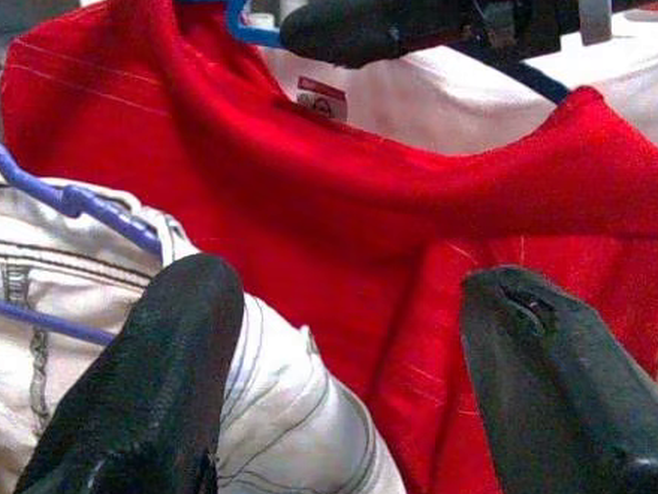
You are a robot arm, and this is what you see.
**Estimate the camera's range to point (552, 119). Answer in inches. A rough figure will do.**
Close to 10 inches.

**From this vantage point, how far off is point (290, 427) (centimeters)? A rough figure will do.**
About 21 centimeters.

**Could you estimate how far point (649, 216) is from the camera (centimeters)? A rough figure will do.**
I'd estimate 28 centimeters.

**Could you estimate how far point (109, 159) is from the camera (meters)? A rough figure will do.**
Point (109, 159) sits about 0.32 meters away.

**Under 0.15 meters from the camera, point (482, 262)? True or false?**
false

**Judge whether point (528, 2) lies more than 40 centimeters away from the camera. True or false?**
false

